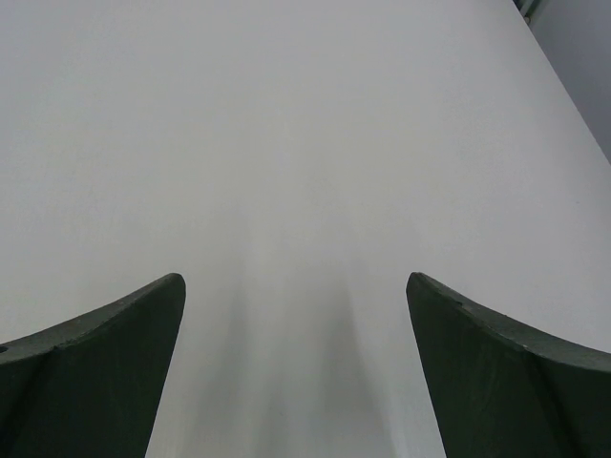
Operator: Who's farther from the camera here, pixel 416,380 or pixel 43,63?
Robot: Looks like pixel 43,63.
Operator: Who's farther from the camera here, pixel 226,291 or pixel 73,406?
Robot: Looks like pixel 226,291.
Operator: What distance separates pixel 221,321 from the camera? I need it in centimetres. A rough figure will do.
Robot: The camera is 21 cm from pixel 221,321.
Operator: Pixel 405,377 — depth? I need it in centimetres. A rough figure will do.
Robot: Looks like 20 cm.
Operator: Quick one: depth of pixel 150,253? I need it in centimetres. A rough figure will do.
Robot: About 23 cm from the camera.
